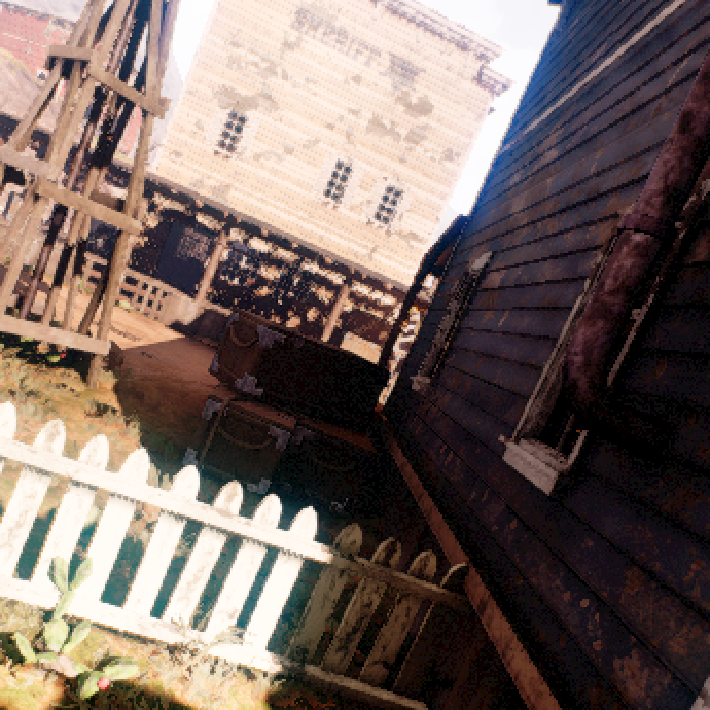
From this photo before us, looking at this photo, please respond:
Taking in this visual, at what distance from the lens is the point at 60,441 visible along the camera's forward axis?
130 inches

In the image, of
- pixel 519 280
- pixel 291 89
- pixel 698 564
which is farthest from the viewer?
pixel 291 89

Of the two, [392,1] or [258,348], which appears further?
[392,1]

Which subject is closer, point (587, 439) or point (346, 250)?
point (587, 439)

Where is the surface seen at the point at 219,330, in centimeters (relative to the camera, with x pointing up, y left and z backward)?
(73, 415, -1961)

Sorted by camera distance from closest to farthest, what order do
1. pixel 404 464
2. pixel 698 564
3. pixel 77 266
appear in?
pixel 698 564 < pixel 404 464 < pixel 77 266

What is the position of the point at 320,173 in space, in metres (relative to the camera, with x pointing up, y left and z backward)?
(6.30, 1.33, -23.48)

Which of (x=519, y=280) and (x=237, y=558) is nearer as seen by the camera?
(x=237, y=558)

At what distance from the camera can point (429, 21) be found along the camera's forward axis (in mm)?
23516

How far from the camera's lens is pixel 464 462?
17.1 feet

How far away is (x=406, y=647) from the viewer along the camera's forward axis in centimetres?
443

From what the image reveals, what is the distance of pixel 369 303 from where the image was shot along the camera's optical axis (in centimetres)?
2456

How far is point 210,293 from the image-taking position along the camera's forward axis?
23202 millimetres

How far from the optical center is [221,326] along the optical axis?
64.3 feet

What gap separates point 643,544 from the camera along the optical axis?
2652mm

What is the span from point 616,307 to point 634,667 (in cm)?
135

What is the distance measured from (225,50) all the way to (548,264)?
66.5 ft

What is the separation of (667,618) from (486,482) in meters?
2.19

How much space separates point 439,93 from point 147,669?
78.0 ft

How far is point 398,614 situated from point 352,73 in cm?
2247

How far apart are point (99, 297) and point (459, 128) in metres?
18.8

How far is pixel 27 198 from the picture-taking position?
24.4 ft

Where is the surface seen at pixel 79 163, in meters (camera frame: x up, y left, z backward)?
(2.42, 3.52, -8.21)
